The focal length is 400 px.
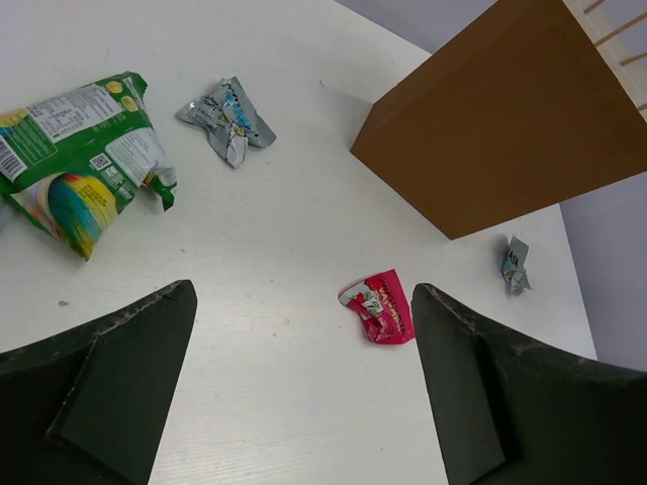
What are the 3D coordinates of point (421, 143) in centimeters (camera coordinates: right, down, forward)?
(12.9, -12.6, 48.5)

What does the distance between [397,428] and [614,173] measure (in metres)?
0.366

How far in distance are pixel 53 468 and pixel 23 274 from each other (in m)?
0.289

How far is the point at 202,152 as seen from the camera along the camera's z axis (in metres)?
0.416

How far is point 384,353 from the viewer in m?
0.469

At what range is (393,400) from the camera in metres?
0.456

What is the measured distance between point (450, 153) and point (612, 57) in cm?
17.2

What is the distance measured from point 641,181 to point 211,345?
0.842m

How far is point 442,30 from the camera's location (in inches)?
26.76

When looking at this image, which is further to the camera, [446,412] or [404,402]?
[404,402]

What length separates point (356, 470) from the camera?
407mm

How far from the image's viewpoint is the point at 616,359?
0.743 m

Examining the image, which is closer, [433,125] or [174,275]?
[174,275]

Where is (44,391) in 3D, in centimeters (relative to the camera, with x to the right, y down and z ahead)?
(-4.8, 2.6, 6.9)

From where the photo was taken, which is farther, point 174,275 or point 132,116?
point 174,275

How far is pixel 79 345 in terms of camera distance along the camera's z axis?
0.279ft

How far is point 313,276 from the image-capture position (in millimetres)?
447
